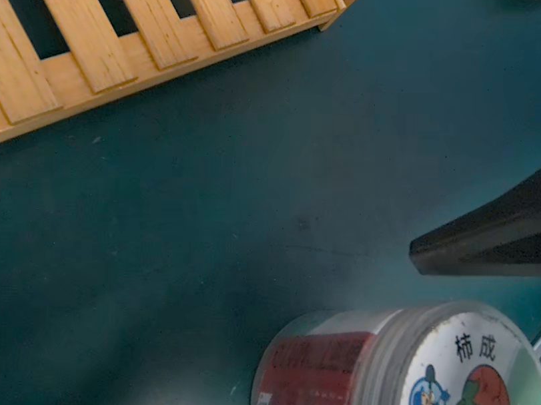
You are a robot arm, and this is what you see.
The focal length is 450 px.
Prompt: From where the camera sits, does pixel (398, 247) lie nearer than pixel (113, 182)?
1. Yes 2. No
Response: 2

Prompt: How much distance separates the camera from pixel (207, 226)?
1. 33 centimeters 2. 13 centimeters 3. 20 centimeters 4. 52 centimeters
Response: 3

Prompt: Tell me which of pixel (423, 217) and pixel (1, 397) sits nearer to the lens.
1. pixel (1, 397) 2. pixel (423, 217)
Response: 1

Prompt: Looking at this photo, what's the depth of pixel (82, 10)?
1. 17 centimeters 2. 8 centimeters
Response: 1

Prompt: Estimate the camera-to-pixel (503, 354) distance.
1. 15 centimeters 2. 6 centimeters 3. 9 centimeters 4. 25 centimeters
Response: 1

